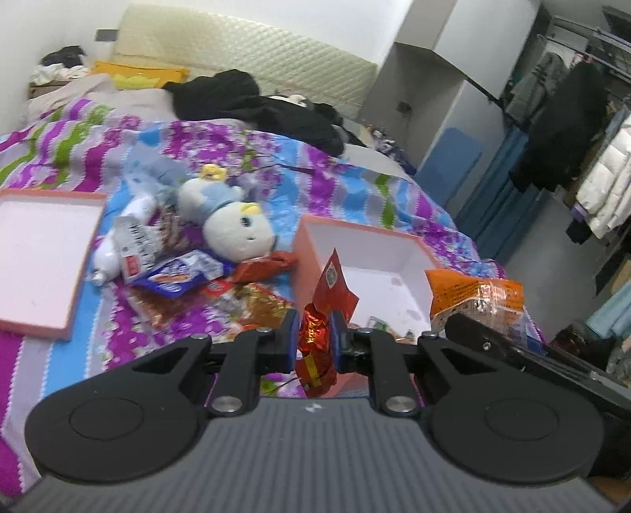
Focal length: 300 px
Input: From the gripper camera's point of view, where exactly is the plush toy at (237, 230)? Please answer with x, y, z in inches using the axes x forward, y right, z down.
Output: 20.1, -5.4, -1.2
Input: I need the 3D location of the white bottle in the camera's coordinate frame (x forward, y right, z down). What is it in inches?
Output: 20.3, -13.5, -3.3
